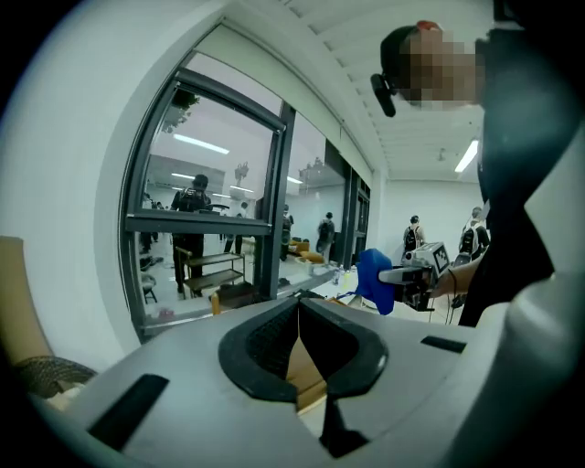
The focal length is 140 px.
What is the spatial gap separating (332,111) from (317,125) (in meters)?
0.517

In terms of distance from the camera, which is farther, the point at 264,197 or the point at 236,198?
the point at 264,197

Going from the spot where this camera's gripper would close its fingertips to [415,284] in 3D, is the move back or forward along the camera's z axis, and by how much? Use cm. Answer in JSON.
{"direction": "forward", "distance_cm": 12.4}

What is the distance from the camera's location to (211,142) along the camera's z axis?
681 millimetres

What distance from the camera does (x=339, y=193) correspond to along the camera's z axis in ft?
7.265

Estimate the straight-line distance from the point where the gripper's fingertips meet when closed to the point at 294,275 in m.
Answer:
1.611

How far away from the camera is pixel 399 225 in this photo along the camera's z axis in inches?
118.52

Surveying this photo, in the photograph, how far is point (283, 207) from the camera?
1032 mm

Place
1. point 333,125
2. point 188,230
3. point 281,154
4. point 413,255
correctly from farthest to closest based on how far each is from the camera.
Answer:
point 333,125
point 281,154
point 188,230
point 413,255

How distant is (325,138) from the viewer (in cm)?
150.7

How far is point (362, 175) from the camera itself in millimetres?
2320

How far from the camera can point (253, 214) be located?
0.982 metres

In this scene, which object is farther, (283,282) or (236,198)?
(283,282)

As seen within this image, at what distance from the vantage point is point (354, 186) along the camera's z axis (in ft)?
7.557

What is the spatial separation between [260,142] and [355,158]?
5.647 feet

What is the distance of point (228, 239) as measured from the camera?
3.342 feet

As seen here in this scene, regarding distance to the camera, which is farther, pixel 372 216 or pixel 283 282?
pixel 372 216

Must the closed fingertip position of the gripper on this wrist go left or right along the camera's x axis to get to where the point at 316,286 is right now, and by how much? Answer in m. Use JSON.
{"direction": "right", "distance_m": 0.244}

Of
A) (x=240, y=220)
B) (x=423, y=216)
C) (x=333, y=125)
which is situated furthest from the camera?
(x=423, y=216)

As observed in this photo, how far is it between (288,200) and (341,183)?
137.2 cm

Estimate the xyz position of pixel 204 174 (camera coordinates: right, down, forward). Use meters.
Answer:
(-0.541, -0.346, 0.692)

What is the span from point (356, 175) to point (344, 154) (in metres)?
0.760

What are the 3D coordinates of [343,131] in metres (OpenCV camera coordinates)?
(0.669, -1.444, 1.648)

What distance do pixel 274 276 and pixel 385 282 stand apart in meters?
0.894

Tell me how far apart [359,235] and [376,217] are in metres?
0.660

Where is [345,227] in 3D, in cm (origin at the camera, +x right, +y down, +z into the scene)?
(87.6, -9.6, 234.3)

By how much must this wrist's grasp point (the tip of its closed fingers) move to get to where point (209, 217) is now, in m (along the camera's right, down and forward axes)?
(-0.489, -0.140, 0.586)
